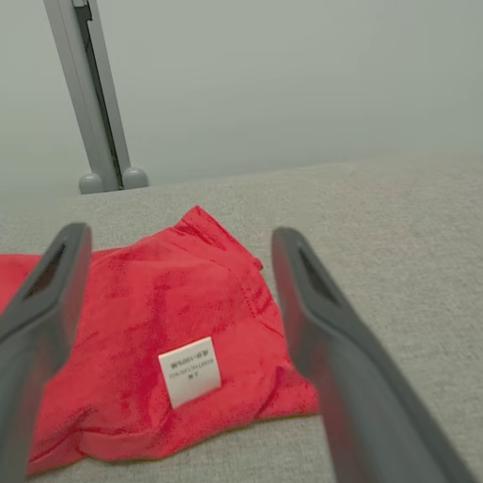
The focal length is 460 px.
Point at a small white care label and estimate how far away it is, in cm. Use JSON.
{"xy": [186, 363], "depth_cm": 20.7}
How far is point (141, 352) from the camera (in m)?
0.222
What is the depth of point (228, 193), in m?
0.411
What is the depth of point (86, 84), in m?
0.671
